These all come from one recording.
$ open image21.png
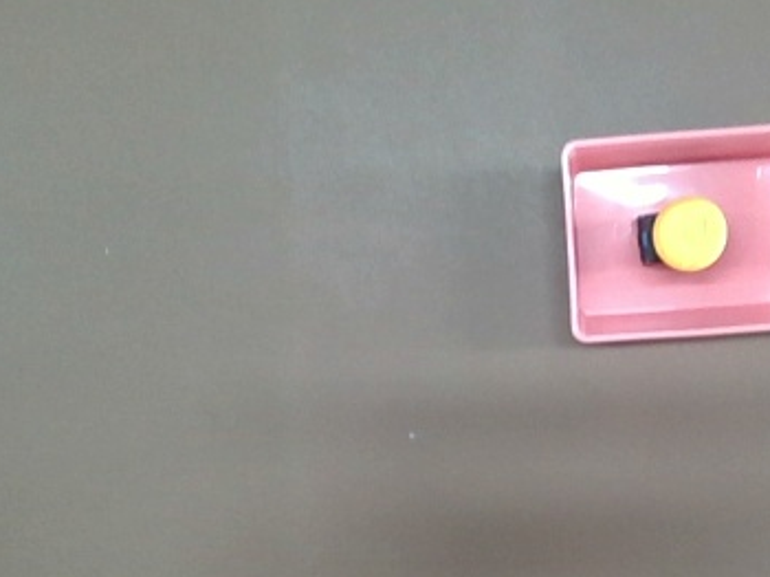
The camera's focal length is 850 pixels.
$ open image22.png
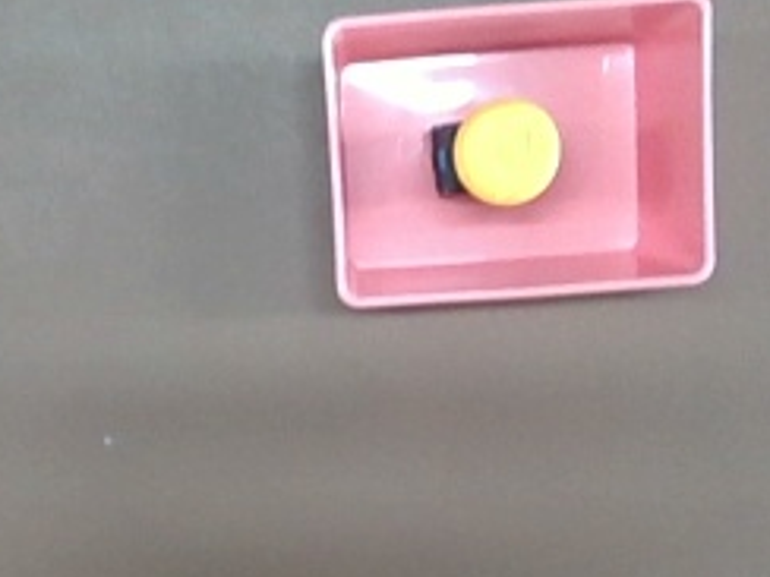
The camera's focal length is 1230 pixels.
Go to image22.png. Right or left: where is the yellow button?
right
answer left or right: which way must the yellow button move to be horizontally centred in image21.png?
left
